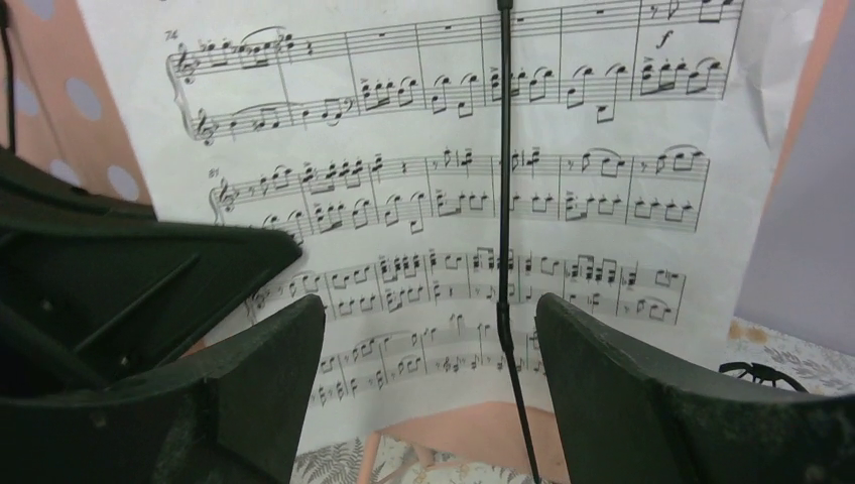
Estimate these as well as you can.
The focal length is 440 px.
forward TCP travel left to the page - 5.8 cm.
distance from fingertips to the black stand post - 4.8 cm.
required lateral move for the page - Left.
